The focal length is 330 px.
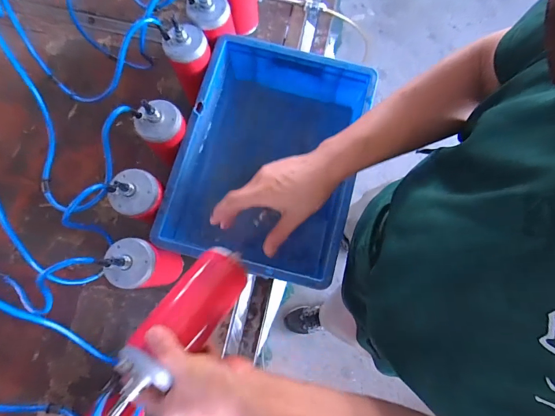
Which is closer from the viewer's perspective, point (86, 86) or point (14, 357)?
point (14, 357)

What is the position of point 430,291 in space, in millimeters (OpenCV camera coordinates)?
(137, 75, 296)

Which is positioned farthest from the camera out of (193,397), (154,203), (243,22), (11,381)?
(243,22)

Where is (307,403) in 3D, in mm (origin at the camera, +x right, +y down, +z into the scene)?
(33, 210, 355)

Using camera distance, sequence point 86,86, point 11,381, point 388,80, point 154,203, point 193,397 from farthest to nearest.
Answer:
point 388,80 → point 86,86 → point 11,381 → point 154,203 → point 193,397

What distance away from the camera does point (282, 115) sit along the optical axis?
0.760m

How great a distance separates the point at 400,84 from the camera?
1.608 meters

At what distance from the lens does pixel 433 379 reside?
29.3cm

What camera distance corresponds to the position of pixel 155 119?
20.89 inches

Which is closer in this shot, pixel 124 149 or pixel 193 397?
pixel 193 397

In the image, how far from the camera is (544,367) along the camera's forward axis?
0.668ft

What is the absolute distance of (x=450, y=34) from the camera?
5.348 feet

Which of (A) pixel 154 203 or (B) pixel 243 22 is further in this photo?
(B) pixel 243 22

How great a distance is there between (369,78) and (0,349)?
0.849 metres

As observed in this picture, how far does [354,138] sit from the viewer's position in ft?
1.364

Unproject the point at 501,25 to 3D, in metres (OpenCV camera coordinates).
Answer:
(1.090, -0.888, 1.604)

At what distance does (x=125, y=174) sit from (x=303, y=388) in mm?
402

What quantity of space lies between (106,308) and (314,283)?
0.416 meters

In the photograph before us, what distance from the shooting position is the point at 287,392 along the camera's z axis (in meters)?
0.360

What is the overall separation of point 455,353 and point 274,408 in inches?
7.40

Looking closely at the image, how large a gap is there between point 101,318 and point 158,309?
324 mm

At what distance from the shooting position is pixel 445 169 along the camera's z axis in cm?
32.7

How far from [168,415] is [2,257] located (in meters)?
0.543
